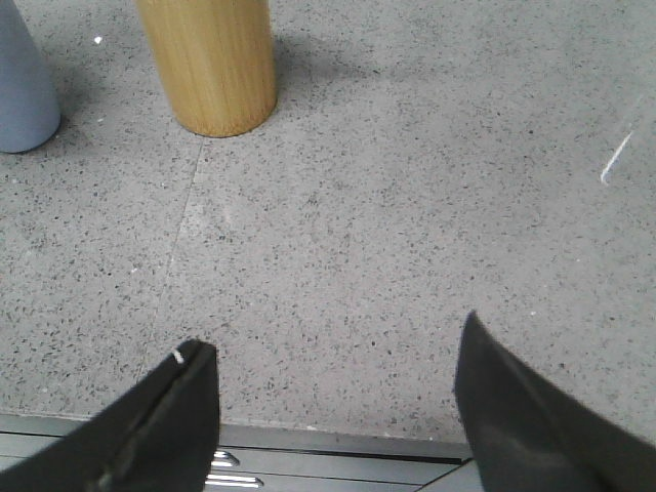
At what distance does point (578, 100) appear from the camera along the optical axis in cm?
38.6

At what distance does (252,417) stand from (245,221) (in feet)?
0.404

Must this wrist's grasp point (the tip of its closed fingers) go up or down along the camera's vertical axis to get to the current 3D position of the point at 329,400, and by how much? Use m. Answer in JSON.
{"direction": "down", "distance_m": 0.057}

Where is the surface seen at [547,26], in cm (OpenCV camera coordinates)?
(19.0, -17.7, 43.3)

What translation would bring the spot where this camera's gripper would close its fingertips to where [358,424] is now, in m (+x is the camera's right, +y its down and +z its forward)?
(0.015, 0.068, 0.149)

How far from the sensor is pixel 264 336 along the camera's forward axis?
0.951 feet

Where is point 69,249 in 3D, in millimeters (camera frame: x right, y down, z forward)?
(-161, 10, 320)

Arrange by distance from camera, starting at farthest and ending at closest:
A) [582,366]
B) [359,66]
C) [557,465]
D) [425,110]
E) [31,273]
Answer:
[359,66] → [425,110] → [31,273] → [582,366] → [557,465]

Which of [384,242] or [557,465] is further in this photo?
[384,242]

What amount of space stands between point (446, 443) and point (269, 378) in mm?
99

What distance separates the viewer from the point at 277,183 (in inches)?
13.63

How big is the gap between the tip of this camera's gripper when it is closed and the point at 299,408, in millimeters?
165

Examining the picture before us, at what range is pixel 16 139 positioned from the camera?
346mm

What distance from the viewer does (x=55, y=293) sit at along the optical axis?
30.5cm

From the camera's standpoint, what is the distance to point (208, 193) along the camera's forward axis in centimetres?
34.2

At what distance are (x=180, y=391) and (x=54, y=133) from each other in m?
0.342

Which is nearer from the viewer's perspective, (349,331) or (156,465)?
(156,465)

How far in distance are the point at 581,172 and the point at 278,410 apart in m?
0.256

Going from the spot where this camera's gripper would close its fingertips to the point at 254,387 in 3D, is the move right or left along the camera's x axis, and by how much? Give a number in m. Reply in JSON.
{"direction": "left", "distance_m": 0.041}

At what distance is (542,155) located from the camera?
35.8 centimetres

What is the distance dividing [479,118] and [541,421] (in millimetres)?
332

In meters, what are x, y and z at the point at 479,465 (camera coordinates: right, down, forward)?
(0.031, 0.047, 0.102)

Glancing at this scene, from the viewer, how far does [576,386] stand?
10.80 inches

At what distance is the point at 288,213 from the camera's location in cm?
33.4

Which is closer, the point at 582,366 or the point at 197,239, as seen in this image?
the point at 582,366

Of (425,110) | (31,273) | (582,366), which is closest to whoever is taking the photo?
(582,366)
